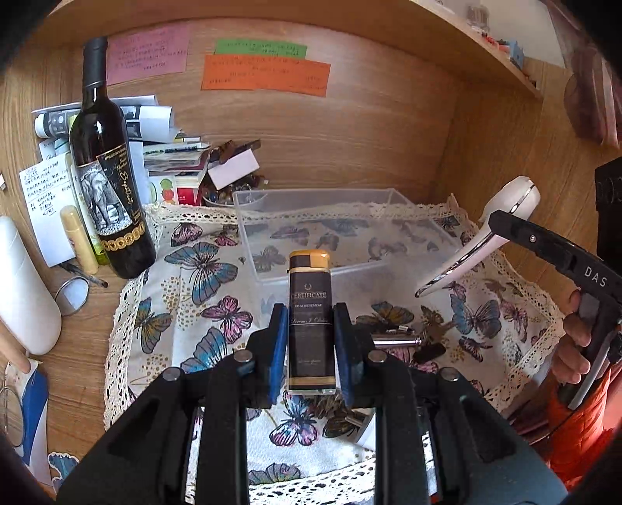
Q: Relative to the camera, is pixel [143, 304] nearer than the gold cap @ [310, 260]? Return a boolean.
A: False
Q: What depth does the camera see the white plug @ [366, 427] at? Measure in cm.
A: 13.9
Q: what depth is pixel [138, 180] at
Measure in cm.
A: 22.9
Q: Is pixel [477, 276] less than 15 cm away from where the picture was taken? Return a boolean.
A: False
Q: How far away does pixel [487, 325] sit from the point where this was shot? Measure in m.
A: 0.249
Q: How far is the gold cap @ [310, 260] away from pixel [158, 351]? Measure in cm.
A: 17.4
